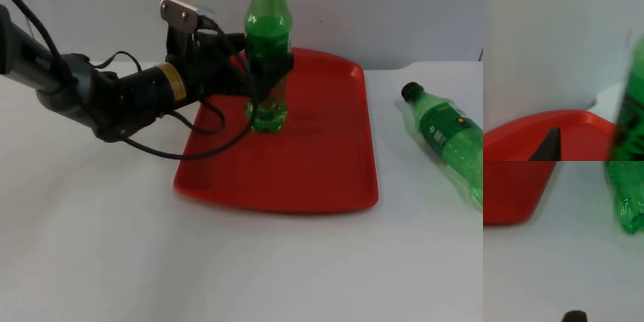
<question>Give an estimate of the distance between the tray located at (496, 173) and the point at (600, 314). Round it.</question>
<answer>27 centimetres.</answer>
<question>Depth estimate for the point at (600, 314), please. Round it.</question>
<answer>43 centimetres.</answer>
<question>what depth is the point at (641, 177) at
Round it.</question>
<answer>48 centimetres.</answer>
<question>Which lies at a shorter distance from the camera: the point at (524, 283) or the tray located at (496, 173)?</question>
<answer>The point at (524, 283).</answer>
<question>Estimate the camera's range to the point at (496, 245). Round it.</question>
<answer>50 centimetres.</answer>
<question>When you look at this photo, can you tell me which of the two, the point at (527, 208) or the point at (594, 286), is positioned farther away from the camera that took it?</question>
<answer>The point at (527, 208).</answer>
